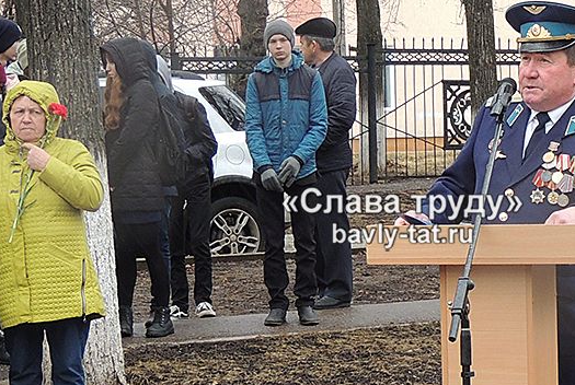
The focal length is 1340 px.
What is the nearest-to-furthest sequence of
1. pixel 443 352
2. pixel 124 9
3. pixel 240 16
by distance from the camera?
pixel 443 352, pixel 240 16, pixel 124 9

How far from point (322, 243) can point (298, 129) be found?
124cm

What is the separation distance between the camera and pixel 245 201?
1318 centimetres

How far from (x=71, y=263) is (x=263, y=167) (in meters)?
3.40

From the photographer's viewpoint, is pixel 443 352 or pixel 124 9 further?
pixel 124 9

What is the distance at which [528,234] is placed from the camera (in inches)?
144

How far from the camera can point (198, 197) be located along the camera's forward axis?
1026cm

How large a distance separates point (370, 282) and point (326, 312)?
224 centimetres

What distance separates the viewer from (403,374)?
7961mm

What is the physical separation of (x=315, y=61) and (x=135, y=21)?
1517 centimetres

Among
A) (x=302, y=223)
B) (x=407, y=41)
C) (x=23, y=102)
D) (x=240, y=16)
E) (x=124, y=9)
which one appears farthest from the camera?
(x=407, y=41)

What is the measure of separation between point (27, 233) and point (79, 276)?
0.98 ft

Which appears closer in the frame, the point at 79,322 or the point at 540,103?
the point at 540,103

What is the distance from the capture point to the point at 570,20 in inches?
168

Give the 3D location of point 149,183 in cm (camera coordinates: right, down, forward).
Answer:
(-92, -6, 889)

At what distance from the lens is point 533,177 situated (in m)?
4.31

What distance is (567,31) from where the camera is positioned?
168 inches

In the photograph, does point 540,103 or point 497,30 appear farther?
point 497,30

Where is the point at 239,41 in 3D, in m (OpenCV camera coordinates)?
(-0.78, -2.46, 21.60)

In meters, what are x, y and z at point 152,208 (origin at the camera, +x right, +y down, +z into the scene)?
(-0.90, 0.11, 8.92)

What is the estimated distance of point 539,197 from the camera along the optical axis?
4.28 m

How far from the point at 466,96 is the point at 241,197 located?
31.4 feet

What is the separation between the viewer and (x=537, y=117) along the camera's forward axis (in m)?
4.38
